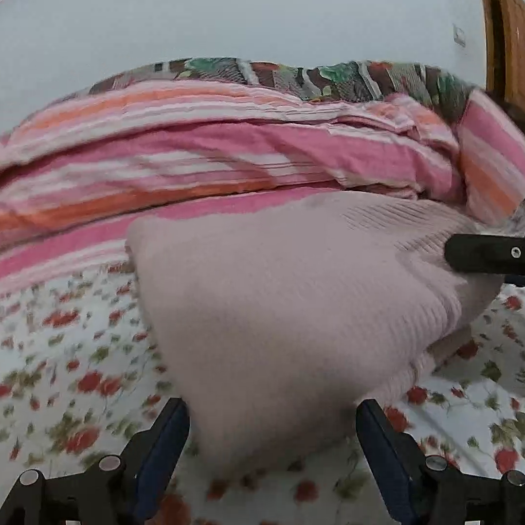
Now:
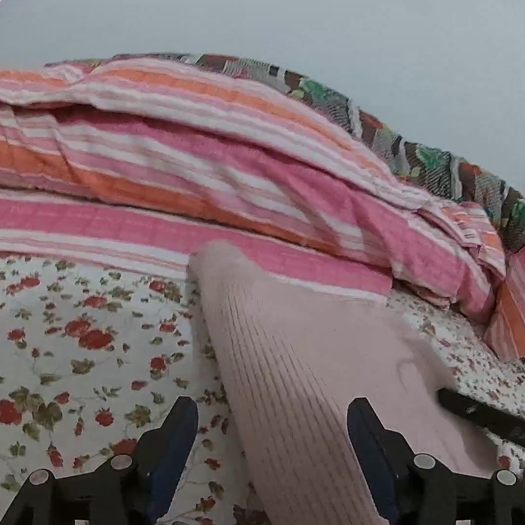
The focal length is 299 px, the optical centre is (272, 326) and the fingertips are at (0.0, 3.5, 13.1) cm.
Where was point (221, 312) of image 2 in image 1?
[152, 269]
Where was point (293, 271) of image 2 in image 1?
[234, 213]
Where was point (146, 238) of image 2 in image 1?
[96, 240]
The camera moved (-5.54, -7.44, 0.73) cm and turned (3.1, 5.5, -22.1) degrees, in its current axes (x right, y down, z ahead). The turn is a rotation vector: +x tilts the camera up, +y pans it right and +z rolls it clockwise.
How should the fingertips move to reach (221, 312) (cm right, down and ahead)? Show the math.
Same point in image 1: (152, 269)
Lens distortion: too large to triangulate
Depth ≈ 21.6 cm
Right of the camera = (x − centre x) × depth ÷ focal length = (221 − 272) × 21.6 ÷ 299 = -3.7 cm
Down from the camera = (y − centre y) × depth ÷ focal length = (312 − 326) × 21.6 ÷ 299 = -1.0 cm
Offset = (right, down, depth) − fingertips = (-3.7, -1.0, 21.6) − (0.0, 3.5, 13.1) = (-3.7, -4.5, 8.5) cm
Between the fingers? no
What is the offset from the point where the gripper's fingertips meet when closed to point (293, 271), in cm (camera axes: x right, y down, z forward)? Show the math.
Same point in image 1: (234, 213)
Lens distortion: too large to triangulate
Depth ≈ 36.6 cm
Right of the camera = (x − centre x) × depth ÷ focal length = (293 − 272) × 36.6 ÷ 299 = 2.6 cm
Down from the camera = (y − centre y) × depth ÷ focal length = (271 − 326) × 36.6 ÷ 299 = -6.7 cm
Offset = (right, down, depth) − fingertips = (2.6, -6.7, 36.6) − (0.0, 3.5, 13.1) = (2.6, -10.2, 23.5) cm
Between the fingers? no
